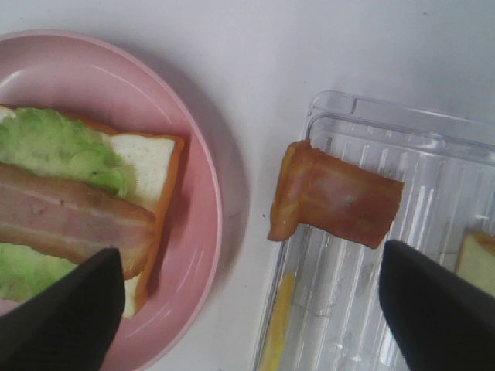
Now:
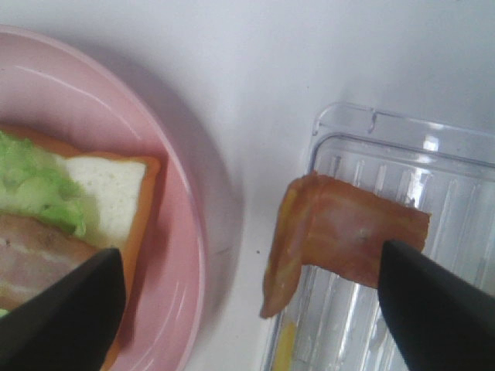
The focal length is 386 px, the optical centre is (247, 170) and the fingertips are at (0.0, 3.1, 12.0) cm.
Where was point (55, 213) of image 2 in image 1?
[101, 178]
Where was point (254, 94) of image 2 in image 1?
[261, 86]
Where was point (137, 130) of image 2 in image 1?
[167, 113]
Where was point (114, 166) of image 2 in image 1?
[149, 142]
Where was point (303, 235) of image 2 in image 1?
[300, 190]
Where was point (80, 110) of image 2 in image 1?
[119, 98]
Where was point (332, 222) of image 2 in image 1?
[325, 189]
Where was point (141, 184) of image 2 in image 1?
[170, 156]
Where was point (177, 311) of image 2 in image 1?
[197, 262]
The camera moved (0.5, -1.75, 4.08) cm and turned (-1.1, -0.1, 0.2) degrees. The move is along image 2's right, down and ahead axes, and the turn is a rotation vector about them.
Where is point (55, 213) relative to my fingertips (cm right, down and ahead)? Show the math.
In image 1: (101, 178)
Lens distortion: small
With the camera's turn undone = (101, 178) rotated by (1.1, 0.1, -0.2) degrees = (102, 171)
Parallax in x = 102 - 55 = 47 px
Pixels from centre = 102 - 247 = -145 px
Depth = (focal length · move right - pixels from centre · move ahead) / parallax = (386 · 0.5 - (-145) · 4.08) / 47 = (193 - (-591.6)) / 47 = 784.6 / 47 = 16.7 cm
Right of the camera = (x - centre x) · depth / focal length = (55 - 247) · 16.7 / 386 = -8.3 cm
Down from the camera = (y - centre y) · depth / focal length = (213 - 170) · 16.7 / 386 = 1.9 cm
From the fingertips = (right, down, depth) - fingertips = (-8.3, 1.9, 16.7) - (0.0, 3.1, 12.0) = (-8.3, -1.2, 4.7) cm
Would closing now pinch that exact spot? no
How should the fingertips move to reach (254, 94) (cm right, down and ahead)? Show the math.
In image 1: (261, 86)
Lens distortion: small
With the camera's turn undone = (261, 86) rotated by (1.1, 0.1, -0.2) degrees = (261, 78)
Parallax in y = 78 - 94 = -16 px
Pixels from centre = 78 - 170 = -92 px
Depth = (focal length · move down - pixels from centre · move ahead) / parallax = (386 · (-1.75) - (-92) · 4.08) / (-16) = (-675.5 - (-375.36)) / (-16) = -300.14 / (-16) = 18.8 cm
Right of the camera = (x - centre x) · depth / focal length = (254 - 247) · 18.8 / 386 = 0.3 cm
Down from the camera = (y - centre y) · depth / focal length = (94 - 170) · 18.8 / 386 = -3.7 cm
From the fingertips = (right, down, depth) - fingertips = (0.3, -3.7, 18.8) - (0.0, 3.1, 12.0) = (0.3, -6.8, 6.8) cm
Would closing now pinch that exact spot? no
